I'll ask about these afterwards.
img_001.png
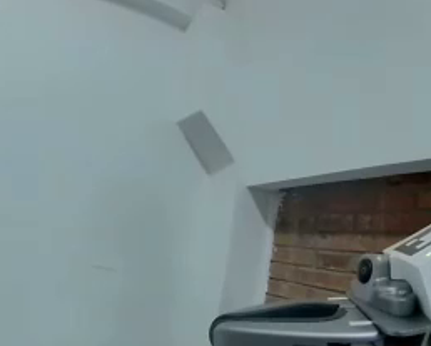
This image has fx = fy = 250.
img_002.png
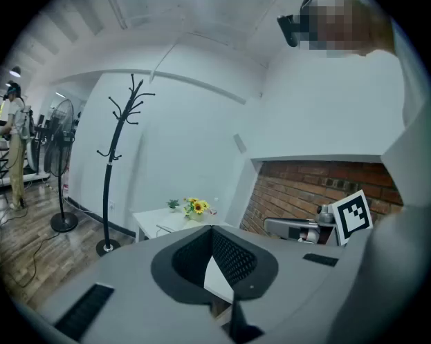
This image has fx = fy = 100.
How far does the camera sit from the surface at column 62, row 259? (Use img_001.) About 62.5 cm
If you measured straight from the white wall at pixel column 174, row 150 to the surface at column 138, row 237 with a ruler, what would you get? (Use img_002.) About 89.5 cm
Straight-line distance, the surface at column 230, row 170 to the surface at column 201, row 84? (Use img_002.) About 115.7 cm
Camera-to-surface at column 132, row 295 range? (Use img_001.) About 75.7 cm
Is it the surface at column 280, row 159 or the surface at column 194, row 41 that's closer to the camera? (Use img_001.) The surface at column 280, row 159
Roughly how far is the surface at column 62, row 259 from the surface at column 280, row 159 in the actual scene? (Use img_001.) About 76.4 cm
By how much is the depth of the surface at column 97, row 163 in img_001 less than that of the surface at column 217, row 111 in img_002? 40.4 cm
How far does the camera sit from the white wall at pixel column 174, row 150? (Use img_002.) About 110.3 cm
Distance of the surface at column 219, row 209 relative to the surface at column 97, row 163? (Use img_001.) About 47.1 cm
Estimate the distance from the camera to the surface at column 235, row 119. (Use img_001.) About 101.9 cm
